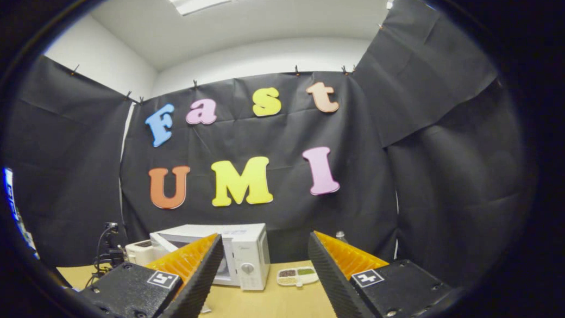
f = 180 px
From the camera's viewpoint, the closer of point 299,63 and point 157,225 is point 157,225.
Along the camera's viewing axis, point 187,151 is 955 millimetres out.
Point 187,151 and point 299,63 are 1384 millimetres apart.
Point 145,166 lies at roughly 895 millimetres from the camera.
The scene depth at point 234,122 is 1031 millimetres.
Point 287,104 lies at roughly 1075 millimetres from the camera.
